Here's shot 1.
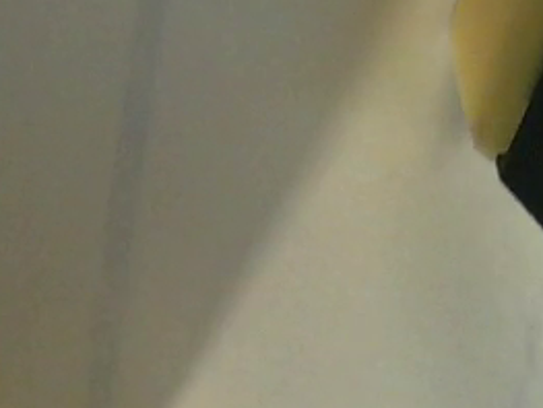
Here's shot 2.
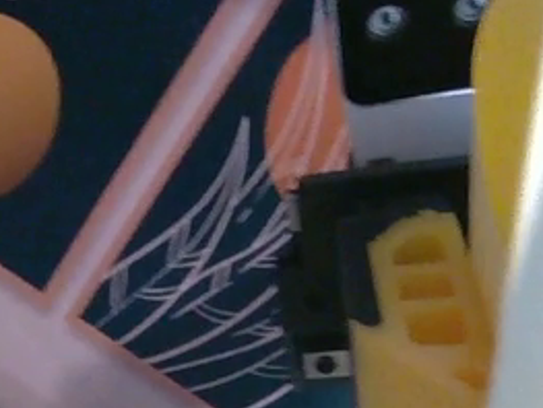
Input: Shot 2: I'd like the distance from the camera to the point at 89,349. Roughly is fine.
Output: It's roughly 0.78 meters from the lens.
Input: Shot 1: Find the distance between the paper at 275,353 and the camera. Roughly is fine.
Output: The depth is 0.11 meters.
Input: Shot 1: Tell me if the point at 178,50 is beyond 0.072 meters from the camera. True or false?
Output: true
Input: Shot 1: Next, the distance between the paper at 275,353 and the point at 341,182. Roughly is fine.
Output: My estimate is 0.03 meters.
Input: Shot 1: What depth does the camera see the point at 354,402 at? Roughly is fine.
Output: It's 0.13 meters away.
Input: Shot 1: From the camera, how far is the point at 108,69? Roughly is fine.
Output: That's 0.09 meters.
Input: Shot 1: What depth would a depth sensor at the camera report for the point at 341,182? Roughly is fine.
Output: The camera is 0.12 meters from the point at 341,182.
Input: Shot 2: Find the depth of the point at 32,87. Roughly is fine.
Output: Approximately 0.76 meters.
